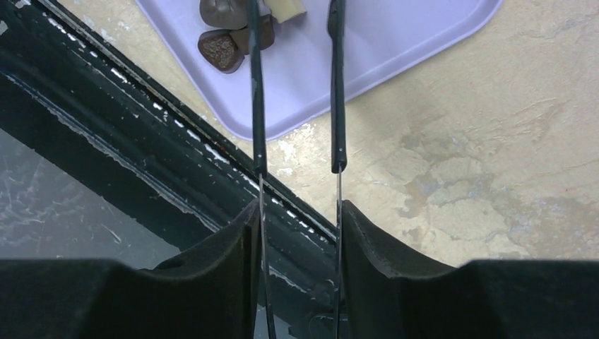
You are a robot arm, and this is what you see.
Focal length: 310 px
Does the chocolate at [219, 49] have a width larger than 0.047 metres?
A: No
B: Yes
A

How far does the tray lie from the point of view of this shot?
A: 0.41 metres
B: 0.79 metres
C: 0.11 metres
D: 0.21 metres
D

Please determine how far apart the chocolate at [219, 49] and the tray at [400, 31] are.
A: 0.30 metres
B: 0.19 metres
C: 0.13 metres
C

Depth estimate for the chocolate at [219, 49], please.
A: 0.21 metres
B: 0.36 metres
A

